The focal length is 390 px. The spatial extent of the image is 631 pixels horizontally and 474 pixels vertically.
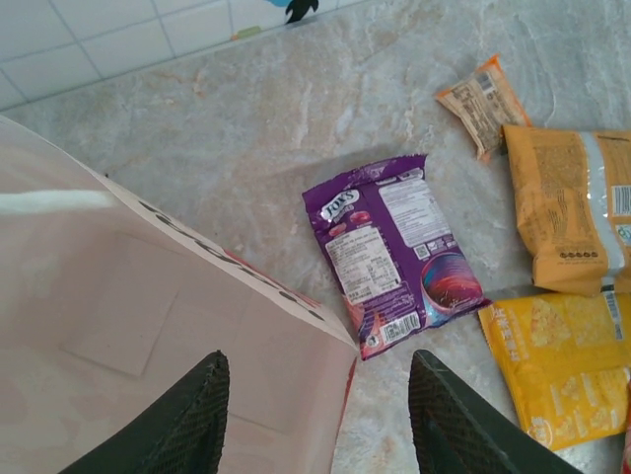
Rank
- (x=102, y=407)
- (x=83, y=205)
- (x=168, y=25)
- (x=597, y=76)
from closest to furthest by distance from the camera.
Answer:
1. (x=102, y=407)
2. (x=83, y=205)
3. (x=168, y=25)
4. (x=597, y=76)

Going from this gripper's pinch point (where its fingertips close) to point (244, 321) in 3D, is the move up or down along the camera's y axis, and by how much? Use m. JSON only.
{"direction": "down", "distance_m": 0.041}

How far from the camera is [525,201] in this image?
1.233 ft

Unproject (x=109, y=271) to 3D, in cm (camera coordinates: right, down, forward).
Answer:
(-18.3, 2.9, 34.4)

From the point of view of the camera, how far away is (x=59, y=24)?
0.336 m

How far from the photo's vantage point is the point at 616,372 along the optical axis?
1.129 feet

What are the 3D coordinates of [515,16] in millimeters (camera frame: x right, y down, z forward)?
(241, -266, 458)

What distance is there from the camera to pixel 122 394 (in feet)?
1.052

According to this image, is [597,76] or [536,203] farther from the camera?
[597,76]

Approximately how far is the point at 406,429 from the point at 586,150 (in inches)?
12.53

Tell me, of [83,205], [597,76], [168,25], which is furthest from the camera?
[597,76]

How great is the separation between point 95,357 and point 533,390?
37.8 centimetres

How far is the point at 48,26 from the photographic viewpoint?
0.334 meters

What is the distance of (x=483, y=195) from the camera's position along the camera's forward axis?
15.63 inches

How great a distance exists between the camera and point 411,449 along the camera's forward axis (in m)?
0.332

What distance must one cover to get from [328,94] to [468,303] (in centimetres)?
25.2

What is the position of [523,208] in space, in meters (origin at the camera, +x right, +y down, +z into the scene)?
(0.205, -0.029, 0.377)

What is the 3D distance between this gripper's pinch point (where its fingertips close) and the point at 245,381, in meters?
0.261

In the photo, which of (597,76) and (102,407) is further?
(597,76)

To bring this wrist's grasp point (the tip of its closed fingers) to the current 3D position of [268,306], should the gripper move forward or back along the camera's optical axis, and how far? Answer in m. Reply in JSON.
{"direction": "forward", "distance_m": 0.254}

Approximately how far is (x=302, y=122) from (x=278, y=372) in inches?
9.59

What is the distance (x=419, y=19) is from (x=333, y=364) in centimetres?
39.3

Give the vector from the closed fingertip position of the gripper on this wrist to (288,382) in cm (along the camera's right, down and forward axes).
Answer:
(-2.4, 9.2, 24.0)

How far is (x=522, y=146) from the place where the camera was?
0.380 meters

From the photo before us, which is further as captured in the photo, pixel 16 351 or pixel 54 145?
pixel 54 145

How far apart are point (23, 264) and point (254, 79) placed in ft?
0.918

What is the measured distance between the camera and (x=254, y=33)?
1.416 ft
